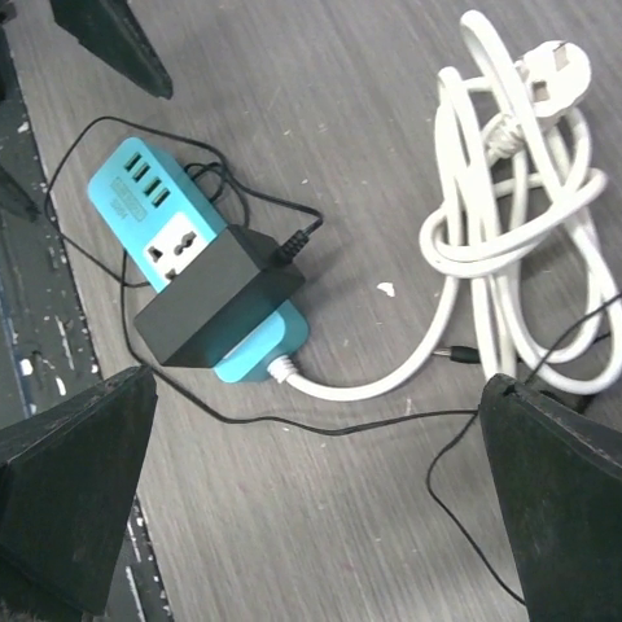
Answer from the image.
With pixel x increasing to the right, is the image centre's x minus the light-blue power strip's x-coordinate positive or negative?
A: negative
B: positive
B: positive
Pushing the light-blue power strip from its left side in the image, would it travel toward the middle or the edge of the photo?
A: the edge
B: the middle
B: the middle
